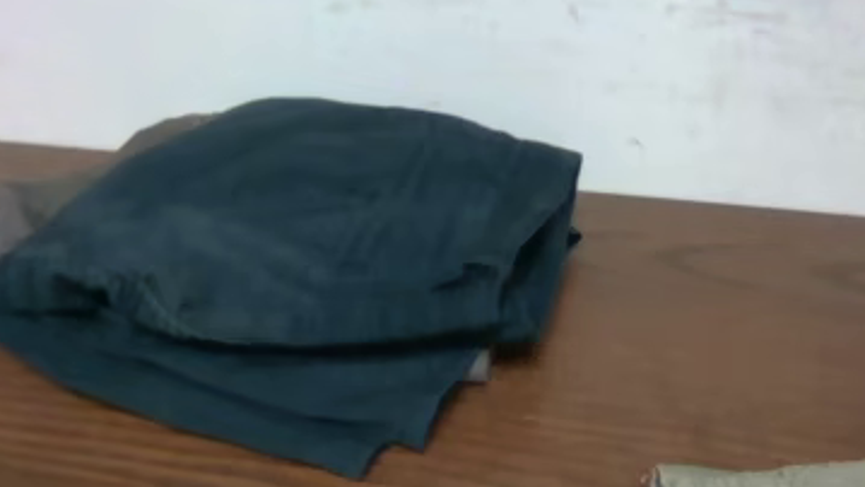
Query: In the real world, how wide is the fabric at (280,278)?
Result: 9.9in
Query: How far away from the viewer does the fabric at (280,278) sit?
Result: 15.4in
